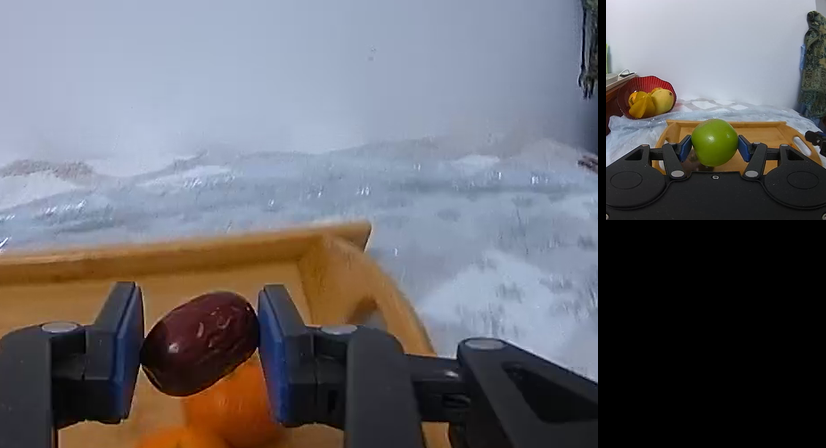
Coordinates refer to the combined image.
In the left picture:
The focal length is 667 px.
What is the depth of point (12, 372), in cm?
8.3
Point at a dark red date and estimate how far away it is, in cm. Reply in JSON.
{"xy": [198, 343], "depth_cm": 12.8}
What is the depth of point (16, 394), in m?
0.08
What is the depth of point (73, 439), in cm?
24.9
